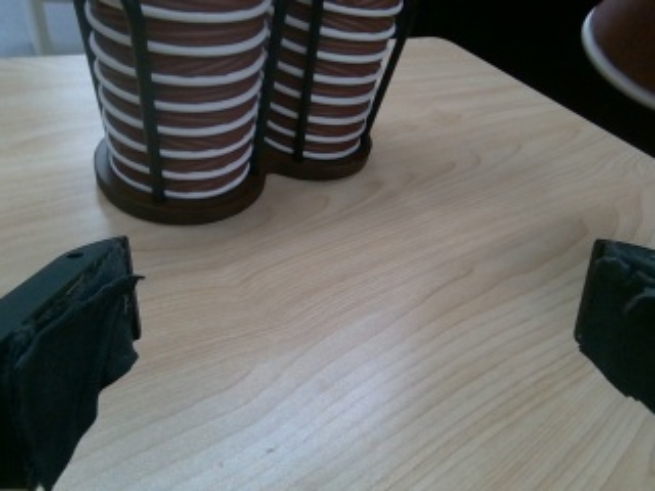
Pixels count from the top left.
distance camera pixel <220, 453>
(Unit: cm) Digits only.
17.2
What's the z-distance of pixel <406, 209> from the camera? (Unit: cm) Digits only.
31.5
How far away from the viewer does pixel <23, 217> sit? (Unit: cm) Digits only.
23.5
